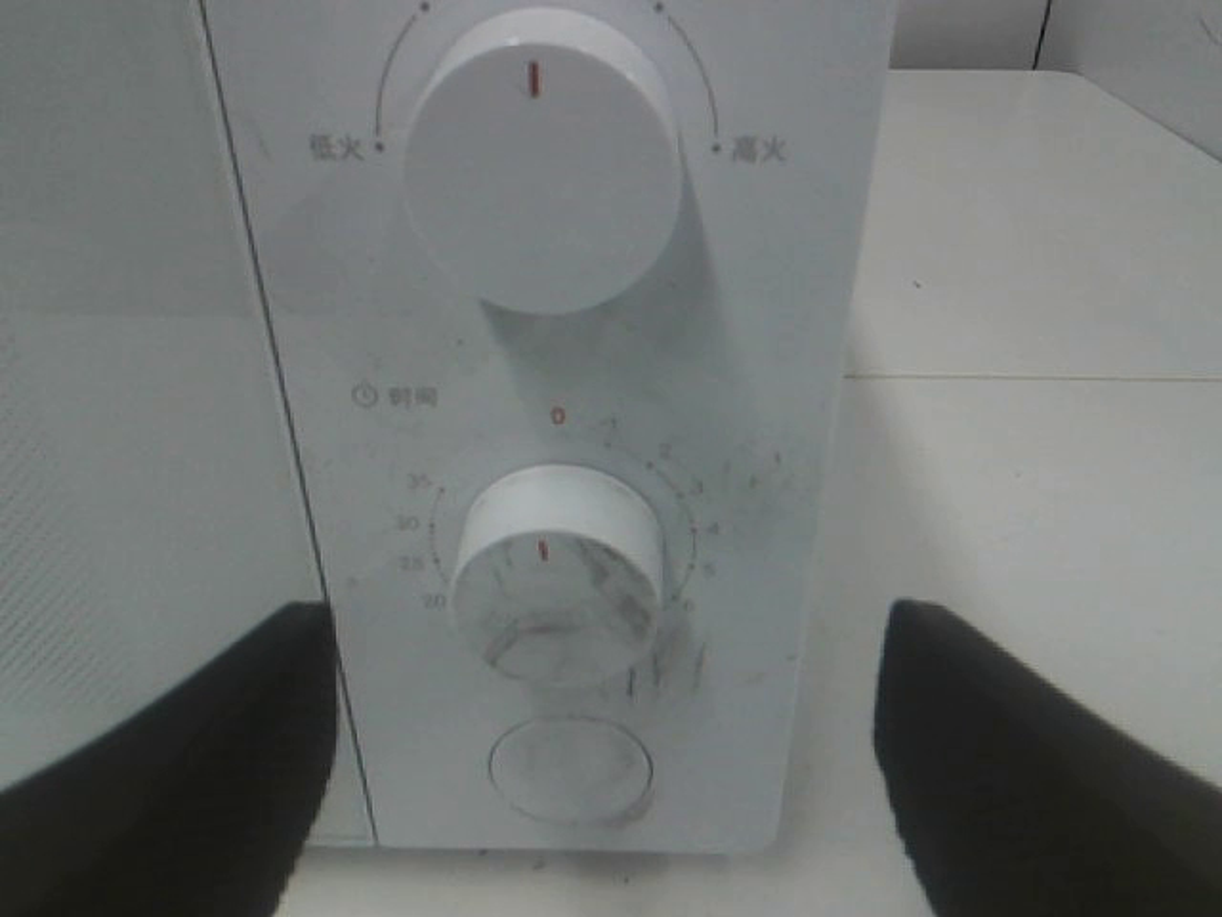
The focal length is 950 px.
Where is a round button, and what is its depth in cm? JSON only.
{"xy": [545, 163], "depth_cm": 12.1}
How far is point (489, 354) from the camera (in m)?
0.154
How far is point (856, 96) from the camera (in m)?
0.133
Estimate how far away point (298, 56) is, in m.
0.131
